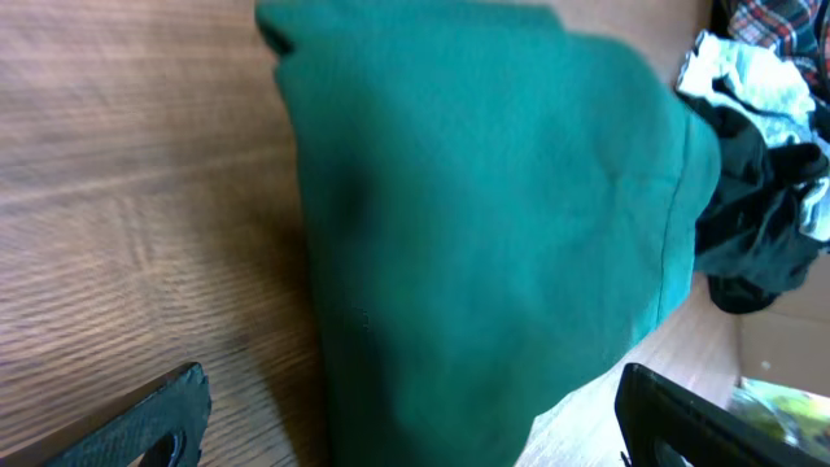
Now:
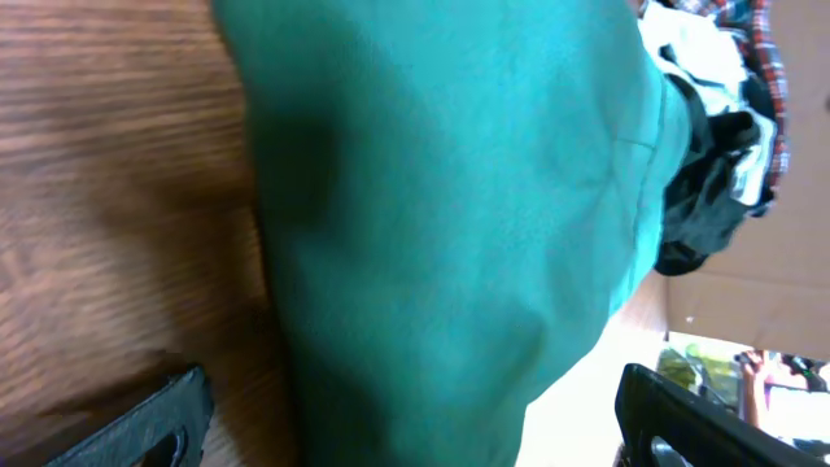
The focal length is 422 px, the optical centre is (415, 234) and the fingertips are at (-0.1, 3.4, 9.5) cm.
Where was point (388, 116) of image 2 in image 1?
[396, 160]
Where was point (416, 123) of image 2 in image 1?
[419, 166]
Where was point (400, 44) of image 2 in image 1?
[407, 106]
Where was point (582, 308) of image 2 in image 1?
[589, 324]
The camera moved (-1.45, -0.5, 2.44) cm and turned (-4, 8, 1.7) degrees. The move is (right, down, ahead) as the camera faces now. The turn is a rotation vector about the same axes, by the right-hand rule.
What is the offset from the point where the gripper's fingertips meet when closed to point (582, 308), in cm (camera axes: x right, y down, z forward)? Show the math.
Same point in image 1: (589, 324)
Lens distortion: small
Without the rotation = (589, 324) rotated by (4, -8, -1.7) degrees = (524, 286)
Disparity in x = 524 − 582 = -58 px
Pixels from centre = 524 − 415 = 109 px
Depth = (focal length × move right − pixels from centre × move ahead) ÷ disparity = (422 × (-1.45) − 109 × 2.44) ÷ (-58) = (-611.9 − 265.96) ÷ (-58) = -877.86 ÷ (-58) = 15.1 cm
Right of the camera = (x − centre x) × depth ÷ focal length = (582 − 415) × 15.1 ÷ 422 = 6.0 cm
Down from the camera = (y − centre y) × depth ÷ focal length = (308 − 234) × 15.1 ÷ 422 = 2.6 cm
From the fingertips = (right, down, depth) − fingertips = (6.0, 2.6, 15.1) − (-0.1, 3.4, 9.5) = (6.1, -0.8, 5.6) cm
Between the fingers? no
